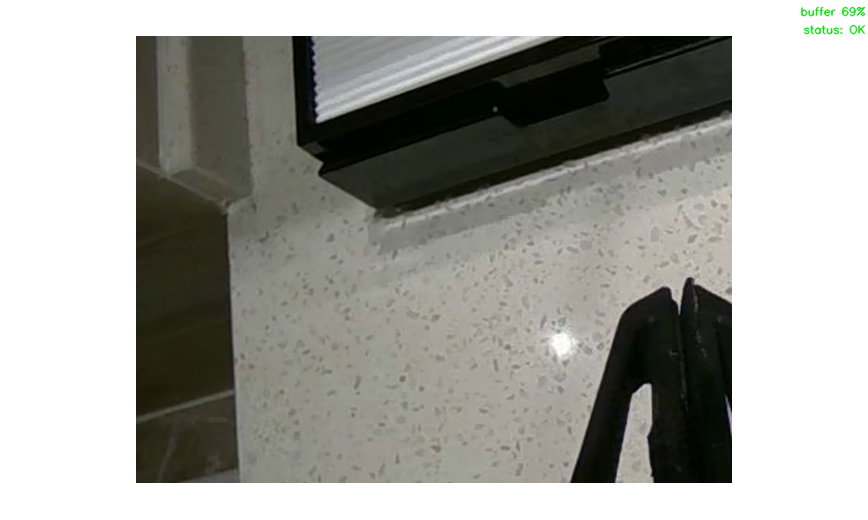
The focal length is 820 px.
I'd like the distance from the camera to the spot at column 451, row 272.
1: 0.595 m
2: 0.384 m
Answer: 2
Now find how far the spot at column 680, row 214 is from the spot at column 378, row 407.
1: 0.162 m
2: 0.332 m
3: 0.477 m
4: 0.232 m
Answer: 1
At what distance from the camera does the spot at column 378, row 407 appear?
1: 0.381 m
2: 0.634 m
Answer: 1
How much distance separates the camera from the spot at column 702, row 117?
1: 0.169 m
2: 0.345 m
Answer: 2
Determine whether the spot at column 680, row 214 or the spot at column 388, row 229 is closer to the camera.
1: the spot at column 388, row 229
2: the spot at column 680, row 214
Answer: 2
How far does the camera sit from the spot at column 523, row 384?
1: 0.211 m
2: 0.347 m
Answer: 2
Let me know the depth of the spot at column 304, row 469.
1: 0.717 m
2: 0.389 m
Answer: 2
